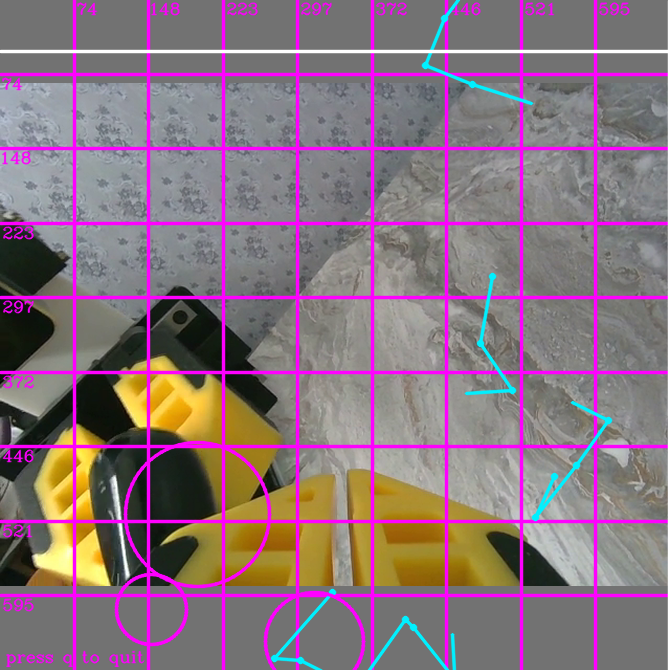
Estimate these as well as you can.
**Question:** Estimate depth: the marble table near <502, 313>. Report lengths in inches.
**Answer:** 17.1 in

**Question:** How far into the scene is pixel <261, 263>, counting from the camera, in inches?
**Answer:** 28.6 in

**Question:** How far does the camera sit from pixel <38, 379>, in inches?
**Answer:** 5.5 in

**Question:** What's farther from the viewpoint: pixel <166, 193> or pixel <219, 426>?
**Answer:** pixel <166, 193>

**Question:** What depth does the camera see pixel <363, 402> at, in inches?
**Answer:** 20.1 in

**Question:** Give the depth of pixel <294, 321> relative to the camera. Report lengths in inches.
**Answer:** 27.6 in

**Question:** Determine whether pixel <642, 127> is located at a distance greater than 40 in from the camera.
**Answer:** no

